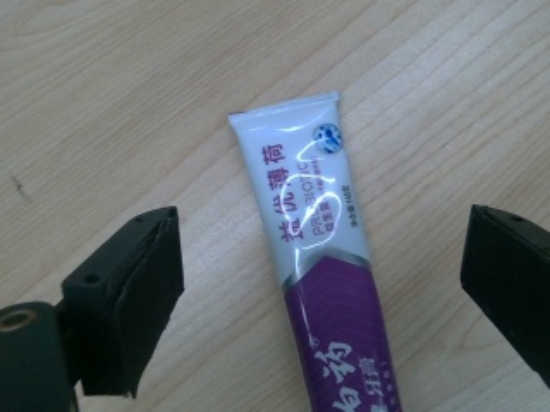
### Point (468, 181) is how far from the camera, in cm? Digits only.
15

### Tell me how far it is between point (138, 151) and point (470, 272). Answer in cm. Digits only.
14

### How far off is point (368, 67) from whoever took this picture, in cm? Digits only.
16

### which one is more distant point (454, 88) or point (470, 272)
point (454, 88)

### Point (57, 213) — depth, in cm? Digits only.
17

